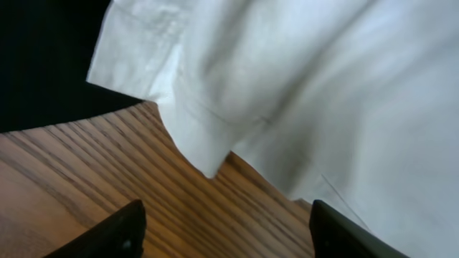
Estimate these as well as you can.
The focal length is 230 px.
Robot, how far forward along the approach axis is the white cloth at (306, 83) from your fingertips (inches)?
Roughly 1.8 inches.

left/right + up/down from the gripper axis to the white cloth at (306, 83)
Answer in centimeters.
The gripper should go 4.0 centimeters to the right and 4.1 centimeters up.

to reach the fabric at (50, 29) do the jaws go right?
No

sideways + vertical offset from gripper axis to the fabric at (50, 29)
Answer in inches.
Aligning the claw with the fabric at (50, 29) in the gripper's own frame takes 3.3 inches to the left and 2.6 inches up.

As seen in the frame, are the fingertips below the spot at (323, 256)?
No.

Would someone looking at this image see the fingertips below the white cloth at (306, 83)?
Yes.

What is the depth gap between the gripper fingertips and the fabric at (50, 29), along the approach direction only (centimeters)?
Close to 4.7 centimeters.

